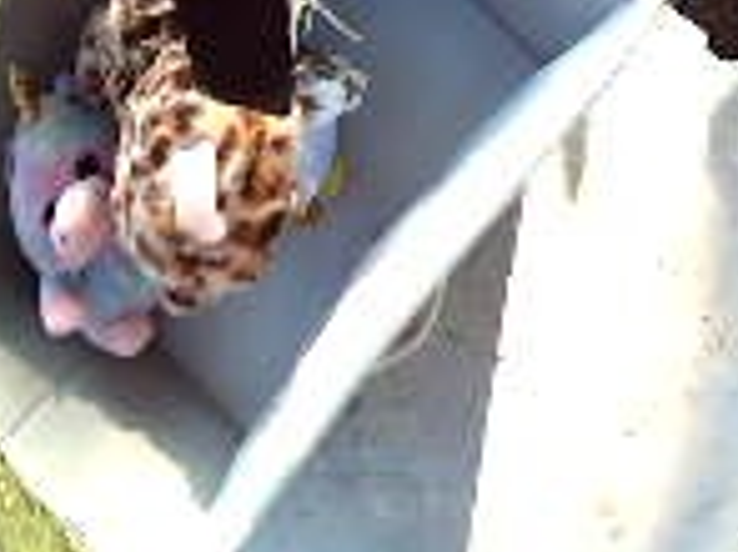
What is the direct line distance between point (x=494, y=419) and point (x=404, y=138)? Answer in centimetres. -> 20.9 cm.
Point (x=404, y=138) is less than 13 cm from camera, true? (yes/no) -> No.
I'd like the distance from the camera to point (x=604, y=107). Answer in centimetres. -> 21.9 cm.
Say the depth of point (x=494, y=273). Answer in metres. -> 0.250 m.
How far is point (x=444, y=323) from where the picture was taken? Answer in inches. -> 10.2 in.
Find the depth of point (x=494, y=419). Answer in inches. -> 10.7 in.
